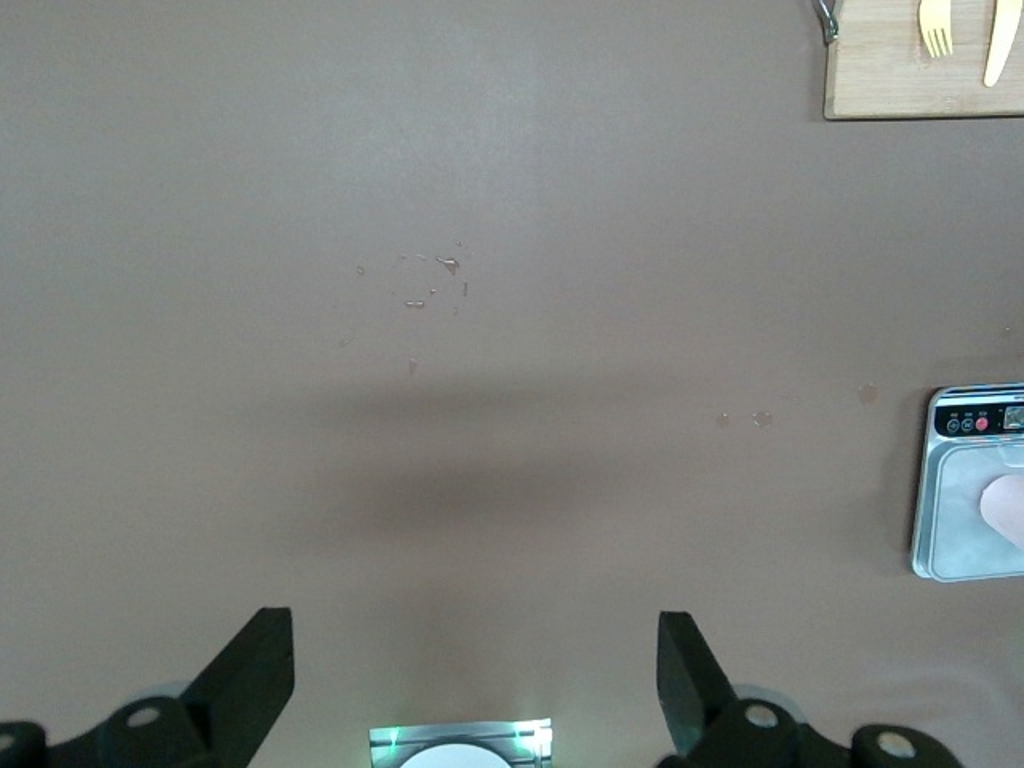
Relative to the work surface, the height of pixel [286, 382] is 0.0cm.
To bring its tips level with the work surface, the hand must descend 42.0cm.
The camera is 56.4cm above the work surface.
